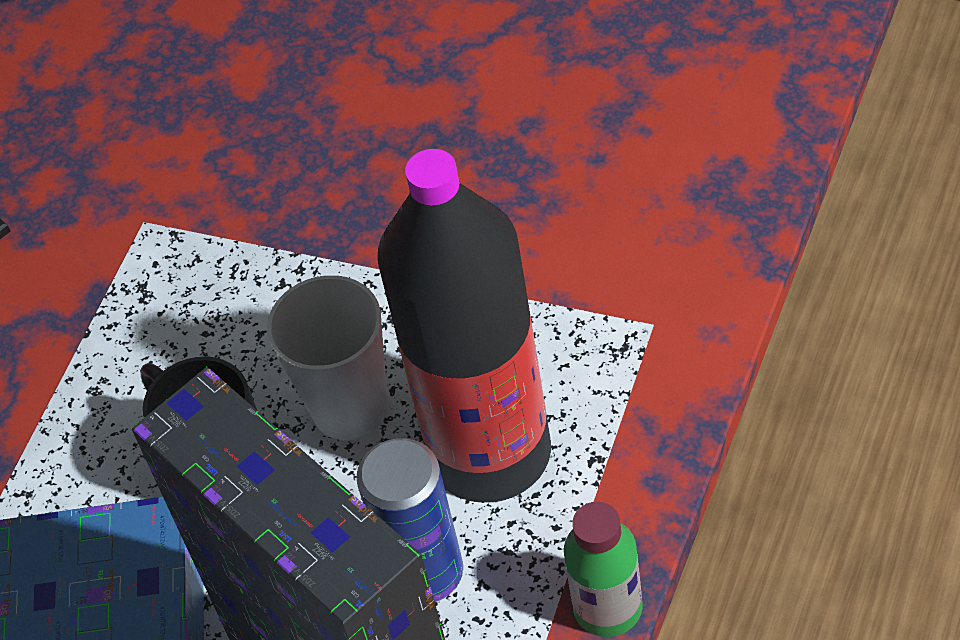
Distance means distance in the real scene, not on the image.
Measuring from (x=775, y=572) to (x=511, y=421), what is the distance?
86.8 centimetres

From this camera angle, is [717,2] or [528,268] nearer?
[528,268]

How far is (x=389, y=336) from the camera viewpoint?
1.54 m

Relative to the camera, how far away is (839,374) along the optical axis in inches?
90.63

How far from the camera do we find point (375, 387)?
4.751ft

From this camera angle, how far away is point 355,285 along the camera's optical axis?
143.3 cm

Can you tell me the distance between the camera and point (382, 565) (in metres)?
1.07

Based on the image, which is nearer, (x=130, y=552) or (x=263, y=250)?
(x=130, y=552)

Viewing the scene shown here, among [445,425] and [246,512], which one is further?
[445,425]

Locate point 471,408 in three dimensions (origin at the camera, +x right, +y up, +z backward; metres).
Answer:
(-0.006, -0.057, -1.347)

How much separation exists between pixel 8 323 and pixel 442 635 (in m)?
0.58

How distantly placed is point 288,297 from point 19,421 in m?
0.25

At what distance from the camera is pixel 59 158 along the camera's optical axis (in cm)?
168.0

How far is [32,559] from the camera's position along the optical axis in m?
1.39

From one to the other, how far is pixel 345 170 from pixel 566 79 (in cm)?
19.3

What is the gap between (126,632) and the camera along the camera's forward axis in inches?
53.23

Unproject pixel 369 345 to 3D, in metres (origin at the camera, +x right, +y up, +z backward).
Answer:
(-0.075, -0.017, -1.400)
